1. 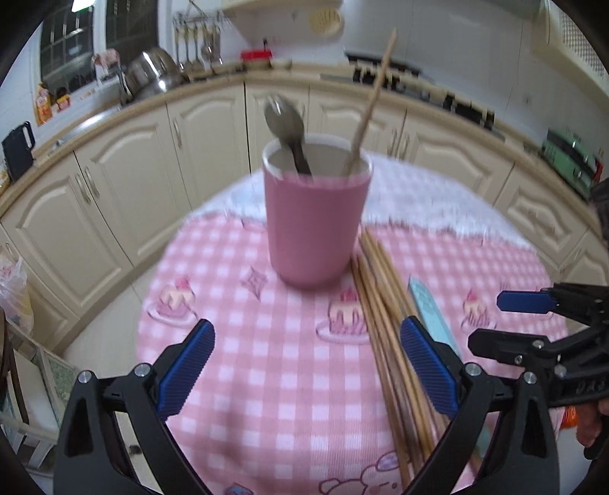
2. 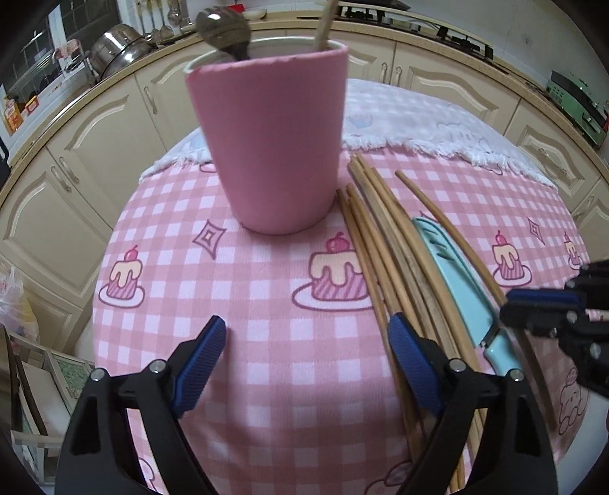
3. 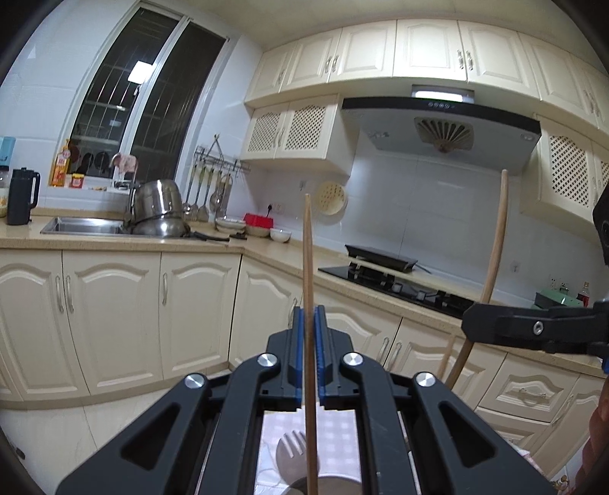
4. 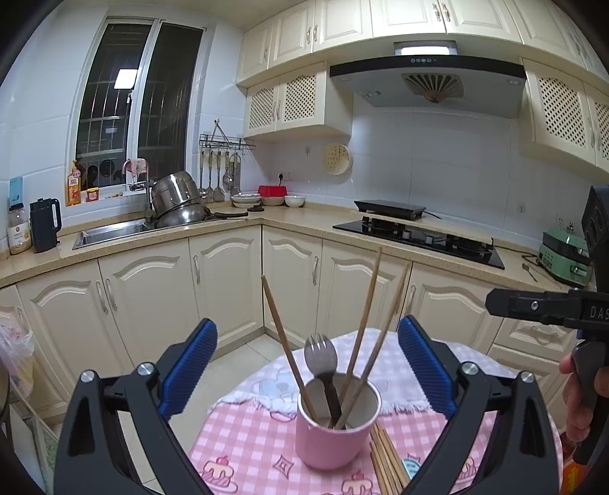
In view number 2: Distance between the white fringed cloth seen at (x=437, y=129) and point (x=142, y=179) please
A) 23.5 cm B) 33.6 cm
B
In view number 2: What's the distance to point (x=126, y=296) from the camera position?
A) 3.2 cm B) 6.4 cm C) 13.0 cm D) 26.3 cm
C
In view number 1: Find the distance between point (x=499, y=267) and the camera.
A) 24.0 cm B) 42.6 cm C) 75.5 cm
A
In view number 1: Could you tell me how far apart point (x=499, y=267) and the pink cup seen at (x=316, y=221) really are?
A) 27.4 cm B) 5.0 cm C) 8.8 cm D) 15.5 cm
A
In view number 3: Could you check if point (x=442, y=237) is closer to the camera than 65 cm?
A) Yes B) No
B
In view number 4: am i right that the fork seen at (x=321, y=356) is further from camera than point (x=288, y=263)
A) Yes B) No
B
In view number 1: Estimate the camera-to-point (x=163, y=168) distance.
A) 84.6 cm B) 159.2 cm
A
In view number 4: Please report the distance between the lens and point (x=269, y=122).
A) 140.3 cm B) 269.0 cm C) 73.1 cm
A
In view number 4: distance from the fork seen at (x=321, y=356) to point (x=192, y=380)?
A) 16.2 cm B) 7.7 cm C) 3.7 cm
A
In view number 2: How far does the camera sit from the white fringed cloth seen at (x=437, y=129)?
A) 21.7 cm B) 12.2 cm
A
